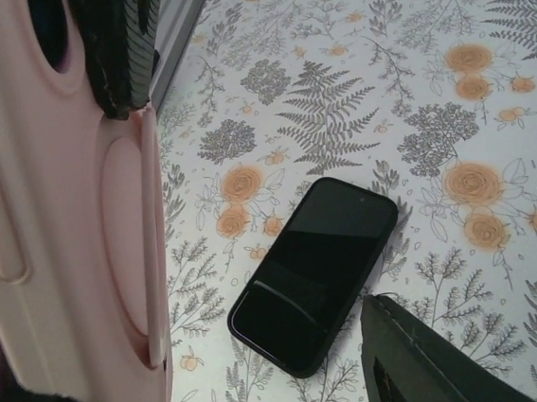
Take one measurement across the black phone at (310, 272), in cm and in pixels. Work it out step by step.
Actual span: about 15.1 cm
Endpoints: (265, 357), (357, 186)
Apparent span = sqrt((357 - 265)^2 + (357 - 186)^2) = 194 px
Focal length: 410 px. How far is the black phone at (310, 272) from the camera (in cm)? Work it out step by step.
Depth = focal length * actual span / apparent span = 410 * 15.1 / 194 = 31.9 cm
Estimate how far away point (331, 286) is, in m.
0.296
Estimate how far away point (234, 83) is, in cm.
47.0
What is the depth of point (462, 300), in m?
0.275
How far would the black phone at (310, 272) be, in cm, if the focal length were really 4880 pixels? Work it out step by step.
Depth = focal length * actual span / apparent span = 4880 * 15.1 / 194 = 379.8 cm
